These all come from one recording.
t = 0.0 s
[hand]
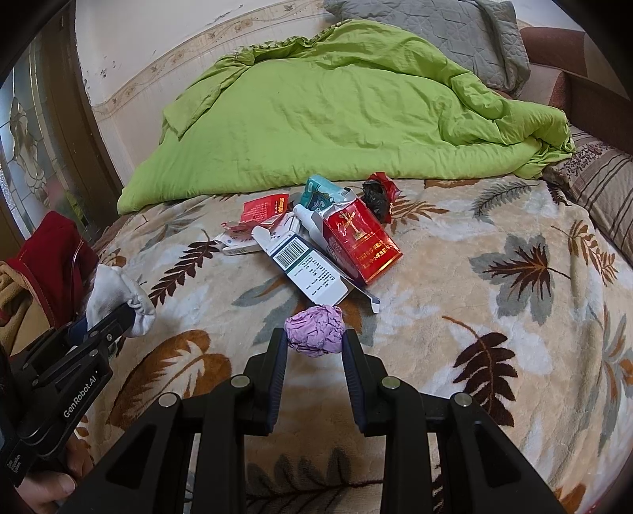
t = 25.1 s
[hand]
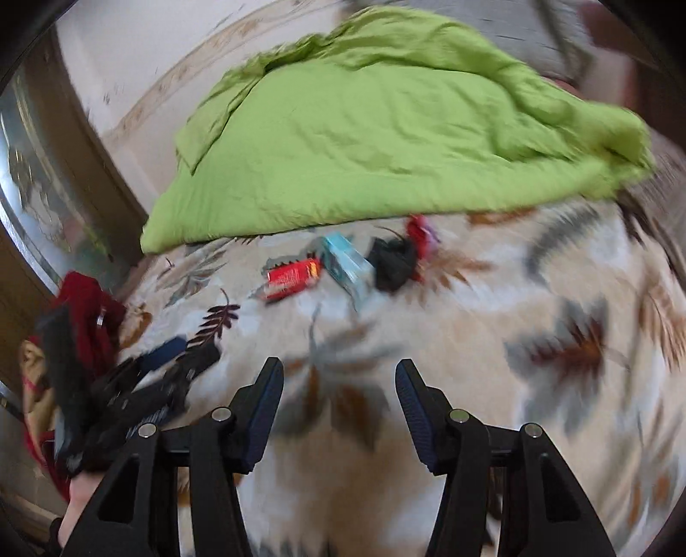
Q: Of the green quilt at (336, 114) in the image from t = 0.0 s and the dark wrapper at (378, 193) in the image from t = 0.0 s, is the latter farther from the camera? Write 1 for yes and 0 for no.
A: 0
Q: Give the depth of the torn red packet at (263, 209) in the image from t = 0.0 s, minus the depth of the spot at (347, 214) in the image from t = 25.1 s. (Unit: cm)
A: -8.8 cm.
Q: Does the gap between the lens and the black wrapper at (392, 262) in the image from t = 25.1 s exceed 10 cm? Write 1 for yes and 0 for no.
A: 1
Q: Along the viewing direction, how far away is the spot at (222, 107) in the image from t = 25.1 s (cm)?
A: 44.7 cm.
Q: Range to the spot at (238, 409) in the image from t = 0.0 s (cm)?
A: 6.9 cm.
